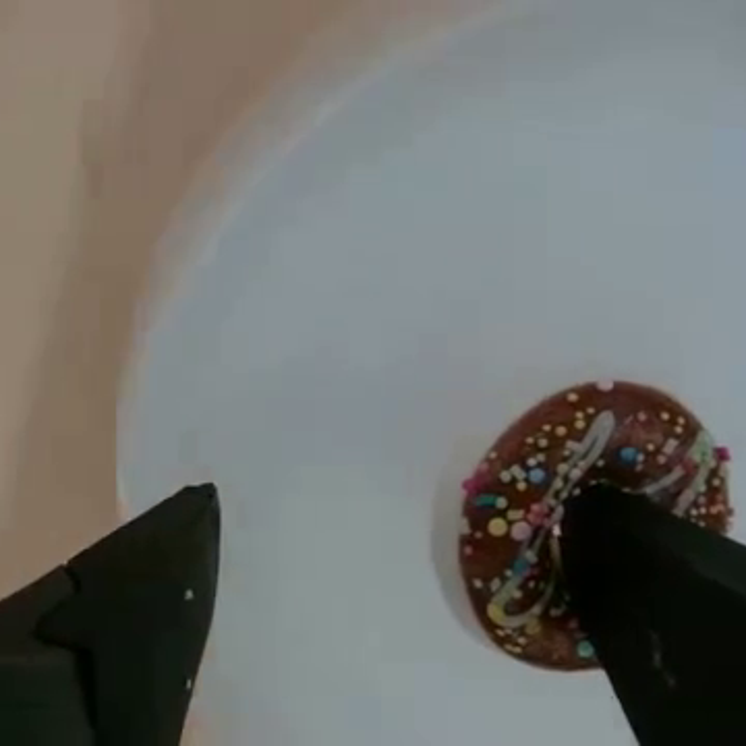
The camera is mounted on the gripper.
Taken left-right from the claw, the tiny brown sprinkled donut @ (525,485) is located 0.8 inches right.
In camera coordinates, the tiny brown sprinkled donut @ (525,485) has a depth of 3.9 inches.
